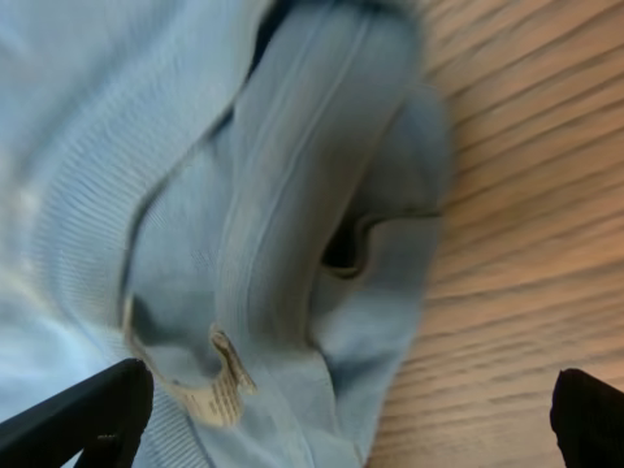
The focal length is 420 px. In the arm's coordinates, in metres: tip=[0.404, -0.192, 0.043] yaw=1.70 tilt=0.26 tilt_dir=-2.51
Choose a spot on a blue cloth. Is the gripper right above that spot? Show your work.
Blue cloth: at (159, 180)
Going straight down, the gripper lands at: (369, 307)
Error right in the picture ≈ -0.075 m
Error up in the picture ≈ 0.039 m
Picture right, in the arm's axes = (cos(yaw), sin(yaw)) = (cos(1.70), sin(1.70)) = (-0.129, 0.992)
Picture up, in the arm's axes = (-sin(yaw), cos(yaw)) = (-0.992, -0.129)
Move = error right × picture right + error up × picture up = -0.075 × (-0.129, 0.992) + 0.039 × (-0.992, -0.129) = (-0.029, -0.079) m
Target = tip + move = (0.404, -0.192) + (-0.029, -0.079) = (0.375, -0.271) m
Distance to move = √((-0.029)² + (-0.079)²) = 0.084 m
Lined up (within 0.02 m)? 0.084 ≥ 0.02, so no
